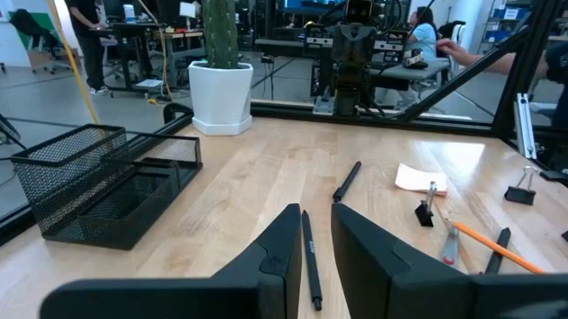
**Question:** Report the depth value at the surface at (x=154, y=100). Answer in cm. A rough figure will do.
**Answer:** 394cm

**Question:** Say which is nearer to the lens: the surface at (x=229, y=101) or the surface at (x=465, y=260).
**Answer:** The surface at (x=465, y=260)

**Question:** Hey, which is nearer the camera, the surface at (x=185, y=24) or the surface at (x=326, y=217)?
**Answer:** The surface at (x=326, y=217)

**Question:** Compute the depth of the surface at (x=480, y=257) in camera coordinates. Answer in cm. A rough figure will do.
**Answer:** 32cm

**Question:** distance camera the surface at (x=355, y=270)
Answer in cm. A rough figure will do.
**Answer:** 8cm

**Question:** Any idea how far the surface at (x=154, y=100) is from the surface at (x=229, y=101) (cm)? A rough figure will do.
**Answer:** 379cm

